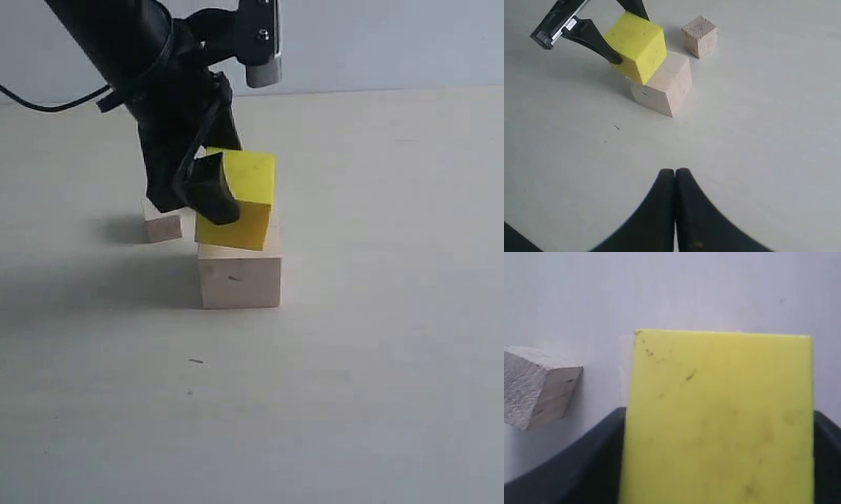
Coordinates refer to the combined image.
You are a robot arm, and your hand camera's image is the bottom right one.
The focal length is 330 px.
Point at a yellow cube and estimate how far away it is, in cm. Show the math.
Position in the image: (719, 428)
Endpoints: (626, 425), (812, 425)
Apparent size = 812 − 626 = 186 px
Real size ≈ 5.7 cm
Depth = focal length × real size ÷ apparent size = 330 × 5.7 ÷ 186 = 10.1 cm
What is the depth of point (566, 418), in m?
0.290
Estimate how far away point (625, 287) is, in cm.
29.1
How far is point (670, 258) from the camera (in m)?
0.289
